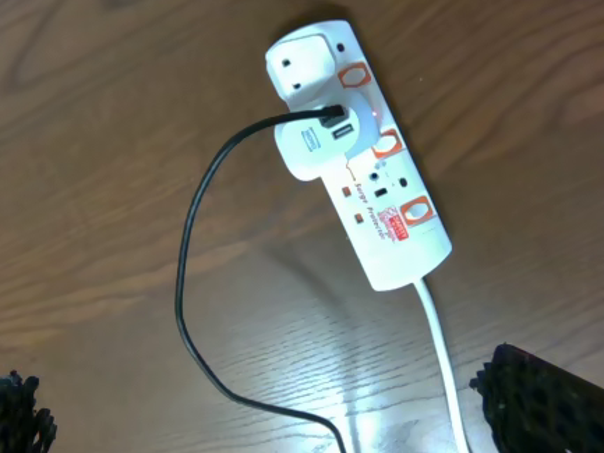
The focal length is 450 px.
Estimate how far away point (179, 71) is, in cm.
39.1
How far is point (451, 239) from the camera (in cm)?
35.0
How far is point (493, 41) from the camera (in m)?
0.324
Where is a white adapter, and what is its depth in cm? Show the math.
Pixel: (352, 152)
Edges: (289, 33), (407, 283)
Size in the image = sqrt((407 - 289)**2 + (283 - 33)**2) = 276 px
Real size ~ 20.5 cm
Distance = focal length * real size / size in the image = 450 * 20.5 / 276 = 33.4 cm
